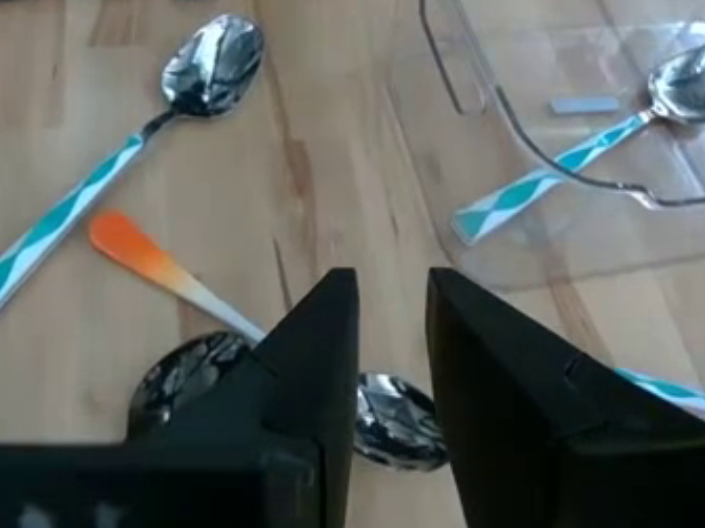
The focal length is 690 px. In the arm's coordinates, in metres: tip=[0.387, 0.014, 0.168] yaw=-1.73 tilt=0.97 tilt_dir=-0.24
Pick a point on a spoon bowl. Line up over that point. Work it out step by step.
Spoon bowl: at (396, 419)
Going straight down, the gripper lands at: (316, 499)
Error right in the image: about 0.027 m
Error up in the image: about 0.024 m
Image right, in the arm's axes = (cos(yaw), sin(yaw)) = (cos(-1.73), sin(-1.73)) = (-0.159, -0.987)
Image up, in the arm's axes = (-sin(yaw), cos(yaw)) = (0.987, -0.159)
Move = error right * image right + error up * image up = 0.027 * (-0.159, -0.987) + 0.024 * (0.987, -0.159) = (0.019, -0.030) m
Target = tip + move = (0.387, 0.014) + (0.019, -0.030) = (0.406, -0.016) m
Distance to move = sqrt(0.019^2 + (-0.030)^2) = 0.036 m
Lined up before the move (within 0.02 m)? 0.036 >= 0.02, so no
